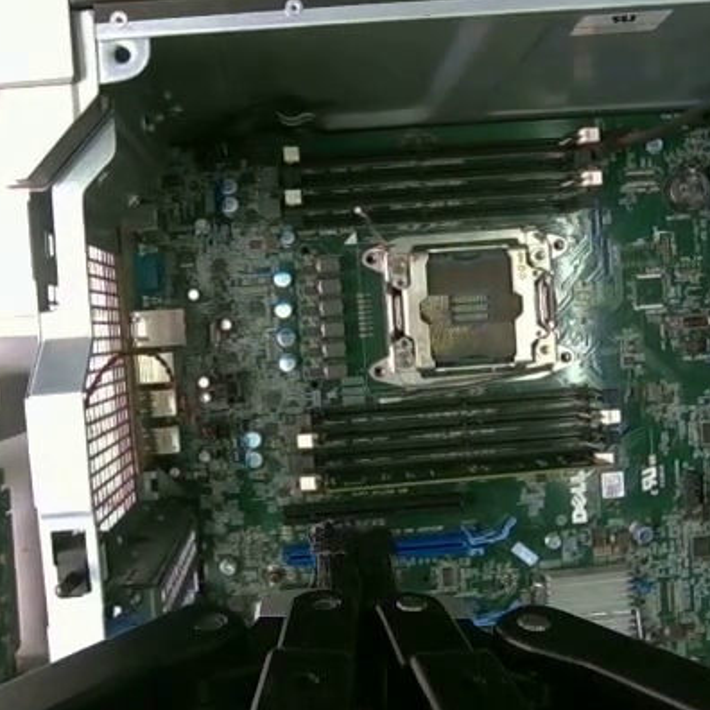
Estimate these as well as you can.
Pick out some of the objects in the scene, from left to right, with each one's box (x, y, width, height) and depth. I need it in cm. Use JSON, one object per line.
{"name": "blue plastic part", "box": [106, 611, 43, 27], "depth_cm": 23.4}
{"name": "blue plastic part", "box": [134, 253, 31, 43], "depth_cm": 34.2}
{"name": "black RAM slot", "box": [281, 491, 185, 34], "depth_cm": 35.2}
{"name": "blue plastic part", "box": [281, 518, 235, 50], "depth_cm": 35.2}
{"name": "black RAM slot", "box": [289, 183, 288, 30], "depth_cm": 34.8}
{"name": "black RAM slot", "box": [294, 194, 289, 35], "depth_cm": 34.9}
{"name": "black RAM slot", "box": [298, 140, 278, 38], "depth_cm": 34.6}
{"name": "black RAM slot", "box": [301, 169, 276, 35], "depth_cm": 34.8}
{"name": "black RAM slot", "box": [310, 387, 291, 40], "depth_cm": 35.1}
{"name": "black RAM slot", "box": [314, 418, 287, 46], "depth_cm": 34.8}
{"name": "black RAM slot", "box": [321, 446, 274, 43], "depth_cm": 34.9}

